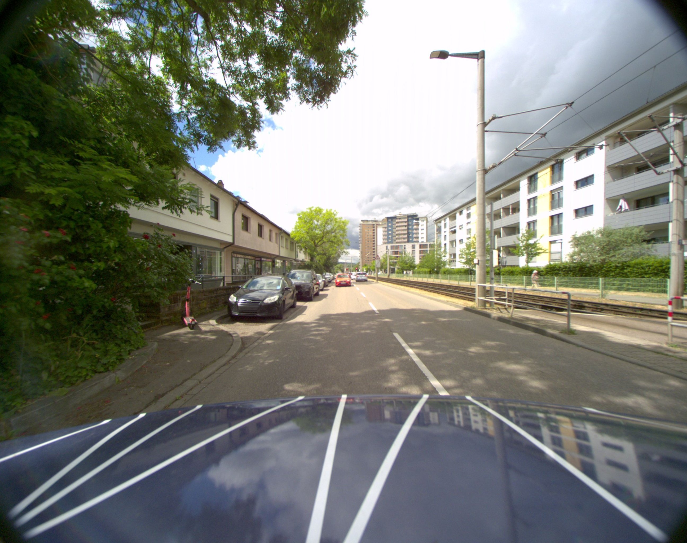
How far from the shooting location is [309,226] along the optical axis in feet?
94.6

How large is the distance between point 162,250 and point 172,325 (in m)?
3.78

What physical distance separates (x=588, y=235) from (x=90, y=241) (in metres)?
27.0

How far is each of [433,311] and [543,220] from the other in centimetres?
2650

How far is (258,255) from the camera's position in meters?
24.1

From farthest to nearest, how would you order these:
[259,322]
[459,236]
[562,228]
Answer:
[459,236]
[562,228]
[259,322]

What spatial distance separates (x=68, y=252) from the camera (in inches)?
110

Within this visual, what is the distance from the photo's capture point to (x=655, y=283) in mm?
14206

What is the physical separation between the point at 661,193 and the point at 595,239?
6.74 metres

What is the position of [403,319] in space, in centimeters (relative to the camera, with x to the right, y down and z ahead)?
(207, 160, 849)

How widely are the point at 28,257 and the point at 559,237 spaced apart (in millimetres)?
34329

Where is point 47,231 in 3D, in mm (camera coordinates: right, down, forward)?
(-3149, -454, 2552)

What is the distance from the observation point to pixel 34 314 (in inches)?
104

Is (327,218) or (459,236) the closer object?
(327,218)

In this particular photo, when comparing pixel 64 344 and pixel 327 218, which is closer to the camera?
pixel 64 344

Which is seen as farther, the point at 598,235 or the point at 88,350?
the point at 598,235

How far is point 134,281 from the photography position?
3.71 m

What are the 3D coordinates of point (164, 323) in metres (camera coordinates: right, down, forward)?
(-4.82, 1.32, 6.44)

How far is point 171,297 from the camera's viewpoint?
4209mm

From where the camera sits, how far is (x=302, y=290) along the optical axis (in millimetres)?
13048

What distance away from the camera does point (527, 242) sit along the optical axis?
24.6 meters

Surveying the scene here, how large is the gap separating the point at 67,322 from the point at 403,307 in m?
10.5

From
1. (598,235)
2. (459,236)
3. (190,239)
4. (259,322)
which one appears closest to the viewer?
(259,322)
